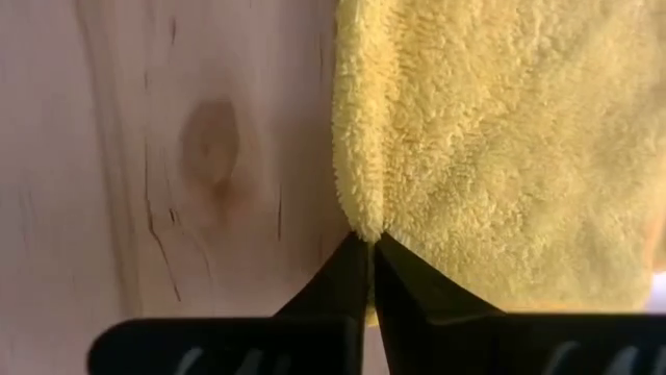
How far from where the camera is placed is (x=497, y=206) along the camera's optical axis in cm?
10.4

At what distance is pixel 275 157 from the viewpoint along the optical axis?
90 mm

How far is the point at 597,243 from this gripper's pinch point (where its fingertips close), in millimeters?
77

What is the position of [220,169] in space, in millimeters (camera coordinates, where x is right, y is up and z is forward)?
(-31, 5, 88)

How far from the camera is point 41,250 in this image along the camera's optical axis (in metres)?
0.084

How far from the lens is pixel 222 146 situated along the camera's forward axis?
0.087 m

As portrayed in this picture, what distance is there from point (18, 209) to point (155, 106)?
1.63 inches

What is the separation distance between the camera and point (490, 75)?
0.321ft

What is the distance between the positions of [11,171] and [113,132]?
0.025 m

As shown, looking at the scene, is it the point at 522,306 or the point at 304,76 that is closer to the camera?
the point at 304,76

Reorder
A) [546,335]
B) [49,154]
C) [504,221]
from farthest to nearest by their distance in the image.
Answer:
[504,221] > [49,154] > [546,335]

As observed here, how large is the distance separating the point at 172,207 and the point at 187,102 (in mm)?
27

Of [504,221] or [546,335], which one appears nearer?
[546,335]

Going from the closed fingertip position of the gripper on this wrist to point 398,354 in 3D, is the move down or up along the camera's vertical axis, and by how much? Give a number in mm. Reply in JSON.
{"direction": "down", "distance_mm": 18}

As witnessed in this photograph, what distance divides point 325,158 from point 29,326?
87 millimetres

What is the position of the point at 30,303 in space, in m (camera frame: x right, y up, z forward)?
(-0.078, -0.029, 0.085)

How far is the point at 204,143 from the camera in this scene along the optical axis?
0.087m

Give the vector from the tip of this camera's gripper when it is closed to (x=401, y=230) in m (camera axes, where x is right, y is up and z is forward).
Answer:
(0.008, 0.006, -0.009)

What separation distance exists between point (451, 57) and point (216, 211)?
7.7cm

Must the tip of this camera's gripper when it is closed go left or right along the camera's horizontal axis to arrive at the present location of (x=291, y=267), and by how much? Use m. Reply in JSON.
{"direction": "left", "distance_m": 0.024}

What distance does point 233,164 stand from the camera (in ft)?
0.291

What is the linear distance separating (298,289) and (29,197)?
7.1 centimetres

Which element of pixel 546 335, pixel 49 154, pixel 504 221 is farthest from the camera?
pixel 504 221

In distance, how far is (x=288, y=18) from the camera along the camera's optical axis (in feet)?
0.281

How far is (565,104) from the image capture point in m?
0.103

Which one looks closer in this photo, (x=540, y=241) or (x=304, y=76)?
(x=304, y=76)

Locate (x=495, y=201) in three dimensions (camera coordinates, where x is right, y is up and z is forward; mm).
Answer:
(49, -4, 104)
